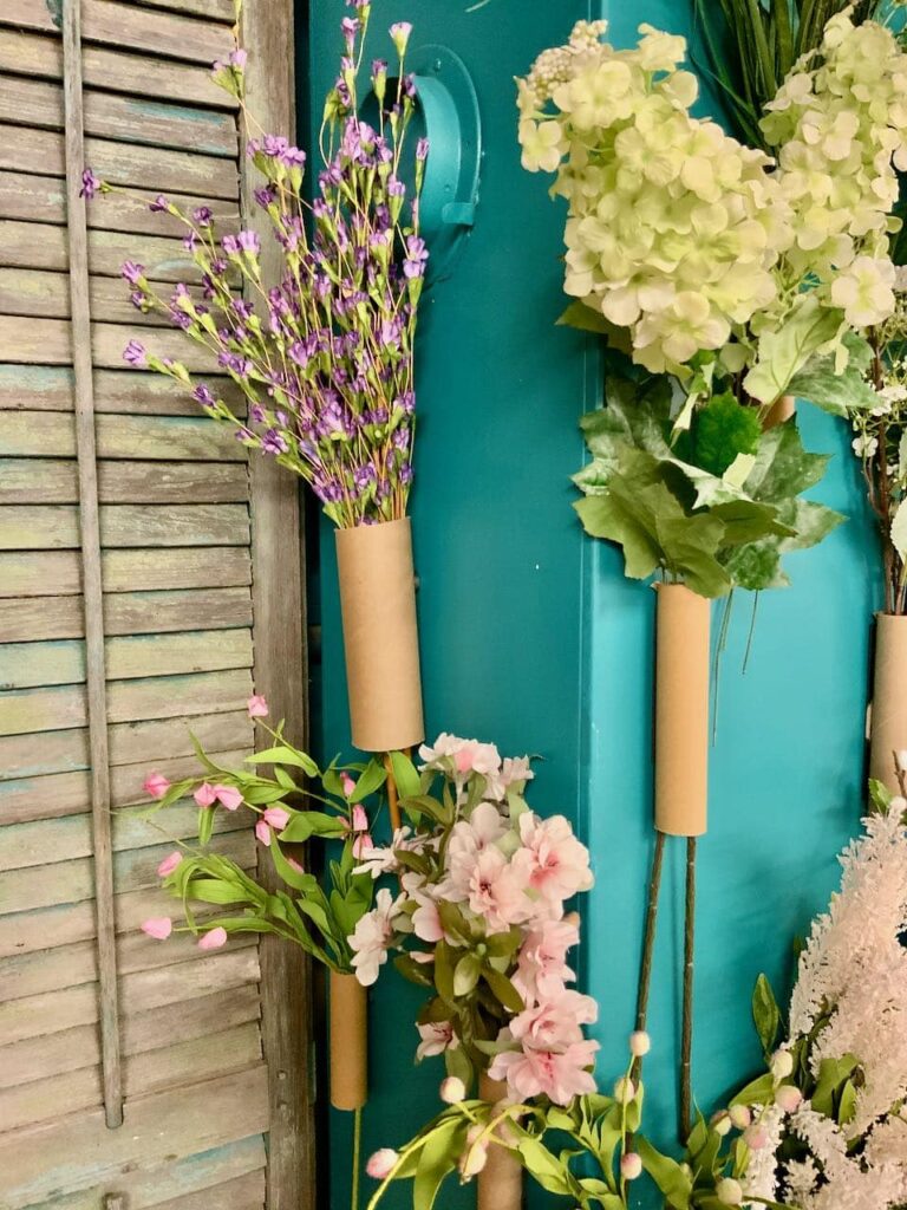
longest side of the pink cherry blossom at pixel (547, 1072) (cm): 6.8
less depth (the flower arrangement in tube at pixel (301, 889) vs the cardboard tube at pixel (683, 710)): cardboard tube
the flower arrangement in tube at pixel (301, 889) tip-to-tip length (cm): 34.8
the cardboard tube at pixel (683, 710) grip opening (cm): 3.6
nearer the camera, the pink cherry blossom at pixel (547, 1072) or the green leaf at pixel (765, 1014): pink cherry blossom
